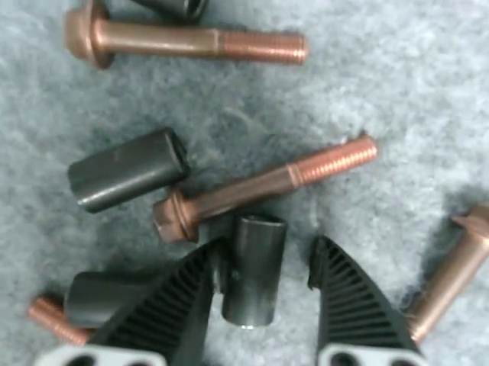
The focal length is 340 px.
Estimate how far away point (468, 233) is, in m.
0.104
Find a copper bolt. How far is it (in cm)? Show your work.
Location: (177, 215)
Edge pixels: (157, 228), (335, 146)
Span in the image = sqrt((335 - 157)**2 + (228 - 146)**2) = 196 px
True span ~ 5.6 cm
Distance from the camera = focal length * true span / span in the image = 340 * 5.6 / 196 = 9.7 cm
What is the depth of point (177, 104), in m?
0.104
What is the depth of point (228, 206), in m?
0.101
